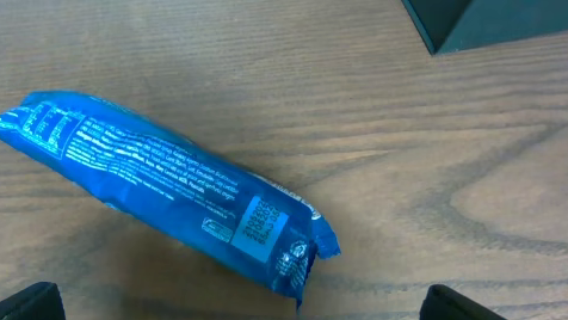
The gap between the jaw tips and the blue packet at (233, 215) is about 0.071 m.
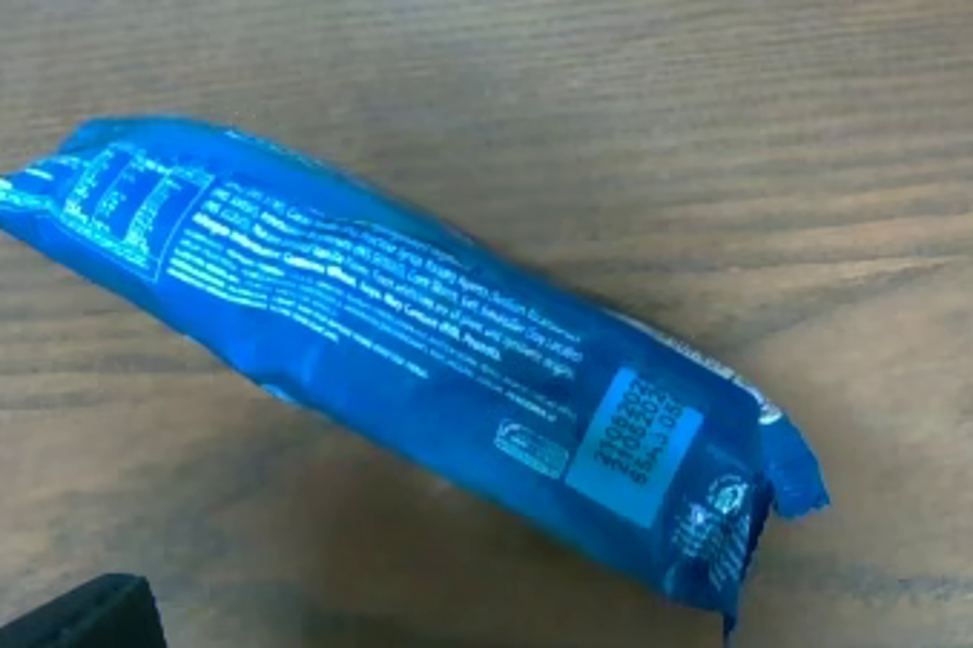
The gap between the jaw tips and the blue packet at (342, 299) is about 0.098 m.
